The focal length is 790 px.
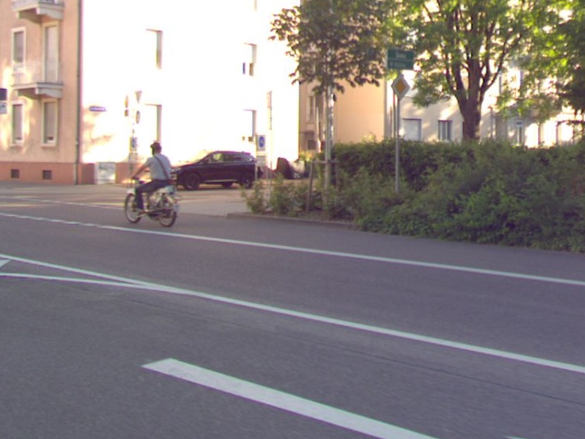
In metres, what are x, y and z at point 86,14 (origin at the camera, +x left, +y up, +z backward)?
(8.71, 8.65, -35.64)

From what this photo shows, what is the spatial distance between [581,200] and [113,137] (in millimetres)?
27537

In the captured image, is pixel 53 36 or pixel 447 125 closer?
pixel 53 36

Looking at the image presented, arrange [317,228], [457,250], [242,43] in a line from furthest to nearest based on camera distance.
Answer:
1. [242,43]
2. [317,228]
3. [457,250]

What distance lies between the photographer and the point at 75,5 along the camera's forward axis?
118 ft

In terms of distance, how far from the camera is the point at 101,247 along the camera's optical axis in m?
13.1

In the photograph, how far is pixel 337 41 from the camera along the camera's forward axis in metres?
17.0

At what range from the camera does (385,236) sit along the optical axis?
48.4 ft

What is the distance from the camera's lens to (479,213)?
45.2 feet

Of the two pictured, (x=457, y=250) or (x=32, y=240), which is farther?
(x=32, y=240)

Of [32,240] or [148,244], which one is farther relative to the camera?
[32,240]

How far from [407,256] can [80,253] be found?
185 inches

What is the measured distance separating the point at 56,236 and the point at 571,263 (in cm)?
903

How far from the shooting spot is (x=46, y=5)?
3777cm

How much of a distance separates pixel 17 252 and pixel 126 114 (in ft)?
83.4

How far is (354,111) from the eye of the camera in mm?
48637

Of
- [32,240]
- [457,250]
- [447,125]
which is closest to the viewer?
[457,250]

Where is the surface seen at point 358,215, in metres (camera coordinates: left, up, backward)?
(-1.38, 0.07, -16.40)

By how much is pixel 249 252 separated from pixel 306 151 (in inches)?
1575

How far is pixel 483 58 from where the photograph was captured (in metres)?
24.5

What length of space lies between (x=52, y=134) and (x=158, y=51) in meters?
5.88

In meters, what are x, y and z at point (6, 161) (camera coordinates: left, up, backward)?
(13.36, 2.87, -41.12)

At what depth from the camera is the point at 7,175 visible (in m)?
41.0
